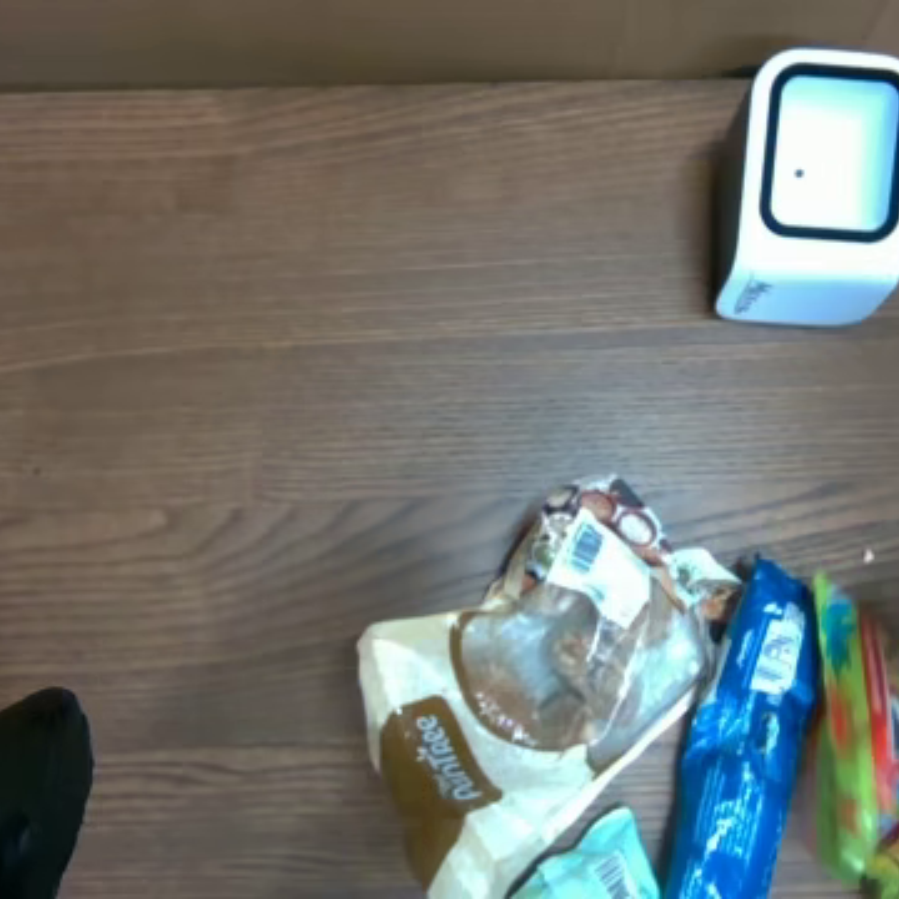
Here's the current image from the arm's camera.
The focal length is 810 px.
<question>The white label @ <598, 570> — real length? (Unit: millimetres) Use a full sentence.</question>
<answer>End to end, the white label @ <598, 570> spans about 49 mm.</answer>
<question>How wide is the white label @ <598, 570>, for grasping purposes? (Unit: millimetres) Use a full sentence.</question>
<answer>The breadth of the white label @ <598, 570> is about 31 mm.</answer>
